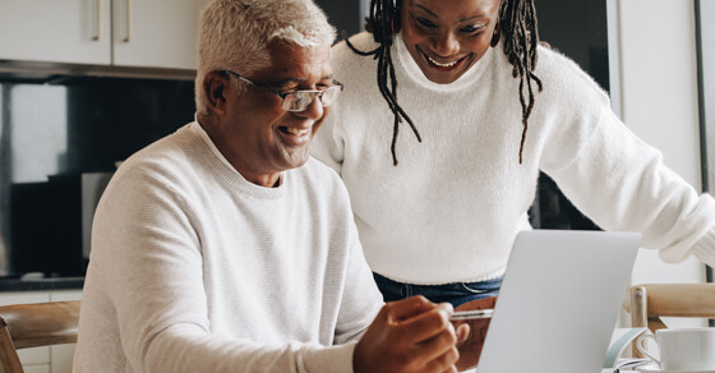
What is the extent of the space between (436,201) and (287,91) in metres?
0.49

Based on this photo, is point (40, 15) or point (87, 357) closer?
point (87, 357)

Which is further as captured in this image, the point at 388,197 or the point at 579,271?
the point at 388,197

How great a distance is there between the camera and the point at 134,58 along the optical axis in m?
3.38

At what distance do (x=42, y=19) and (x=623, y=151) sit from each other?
6.90 feet

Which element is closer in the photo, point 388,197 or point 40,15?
point 388,197

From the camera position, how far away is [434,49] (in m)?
1.50

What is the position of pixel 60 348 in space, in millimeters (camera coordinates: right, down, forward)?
(-823, 448, 3005)

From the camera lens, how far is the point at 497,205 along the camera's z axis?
169 cm

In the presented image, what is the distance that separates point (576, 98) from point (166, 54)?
201 centimetres

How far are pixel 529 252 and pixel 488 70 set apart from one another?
0.77 m

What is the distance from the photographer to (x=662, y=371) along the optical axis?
1.18 metres

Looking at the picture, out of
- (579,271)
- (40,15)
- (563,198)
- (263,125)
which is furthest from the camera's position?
(40,15)

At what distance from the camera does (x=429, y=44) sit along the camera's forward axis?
1.51 metres

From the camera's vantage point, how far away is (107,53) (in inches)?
131

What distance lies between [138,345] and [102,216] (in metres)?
0.19

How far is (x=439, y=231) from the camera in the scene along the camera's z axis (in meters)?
1.69

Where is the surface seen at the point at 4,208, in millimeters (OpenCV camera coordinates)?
(-1132, 71, 3472)

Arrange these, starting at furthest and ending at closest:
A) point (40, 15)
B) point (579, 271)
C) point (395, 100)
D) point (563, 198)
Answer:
point (40, 15), point (563, 198), point (395, 100), point (579, 271)

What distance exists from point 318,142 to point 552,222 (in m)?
1.09

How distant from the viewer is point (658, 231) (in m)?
1.74

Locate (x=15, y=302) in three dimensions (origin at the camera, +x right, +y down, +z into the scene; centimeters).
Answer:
(-92, 31, 292)

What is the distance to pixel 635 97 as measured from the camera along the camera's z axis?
2.50 metres
